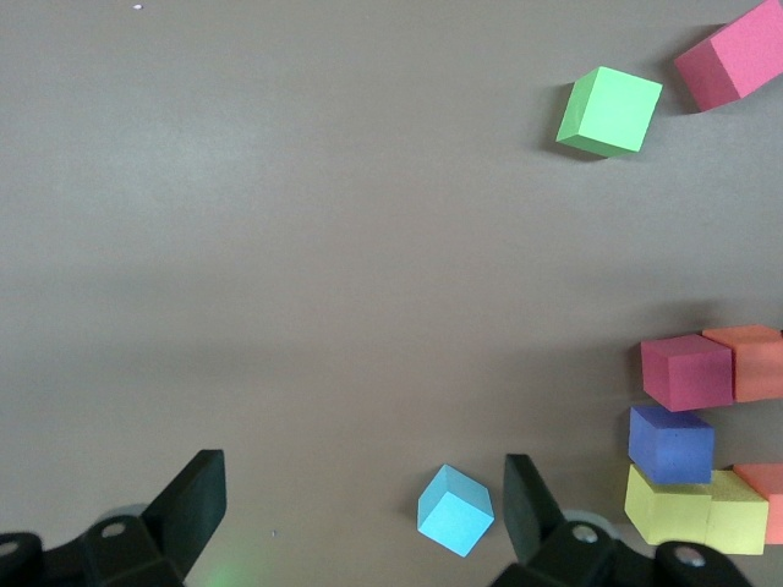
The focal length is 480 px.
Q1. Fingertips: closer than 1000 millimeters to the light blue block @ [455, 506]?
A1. Yes

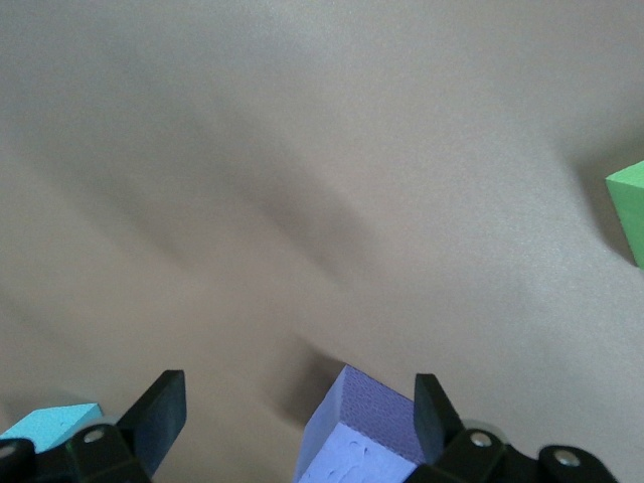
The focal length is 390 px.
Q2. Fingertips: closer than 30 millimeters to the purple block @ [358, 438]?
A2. No

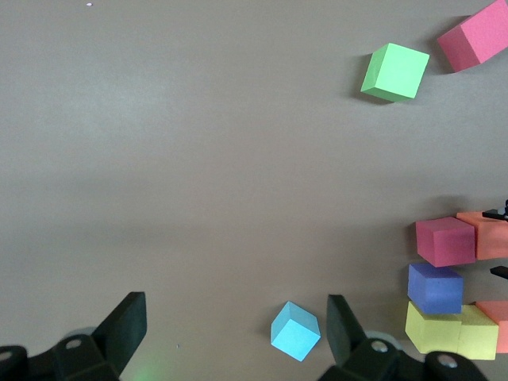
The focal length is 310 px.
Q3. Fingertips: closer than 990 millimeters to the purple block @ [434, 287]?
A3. Yes

